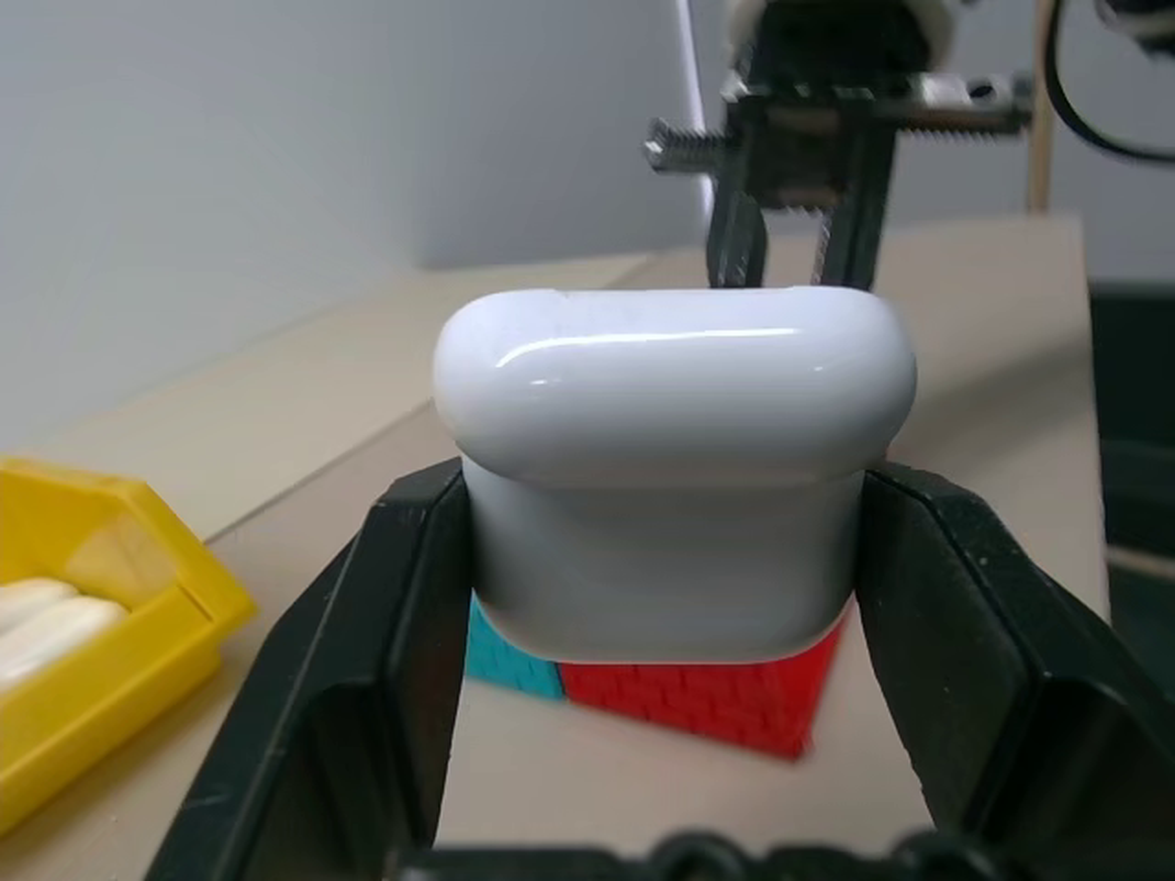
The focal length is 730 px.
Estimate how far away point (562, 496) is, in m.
0.083
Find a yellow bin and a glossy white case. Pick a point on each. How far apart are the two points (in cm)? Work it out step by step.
Yellow bin: pixel (100, 533), depth ≈ 27.3 cm
Glossy white case: pixel (667, 445), depth ≈ 7.3 cm
Gap in the image plane ≈ 19.6 cm
Depth gap = 27.3 − 7.3 = 20.0 cm
Straight-line distance = √(gap in the image plane² + depth gap²) = √(19.6² + 20.0²) = 28.0 cm
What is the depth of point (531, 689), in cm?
22.0
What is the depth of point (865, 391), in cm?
7.1
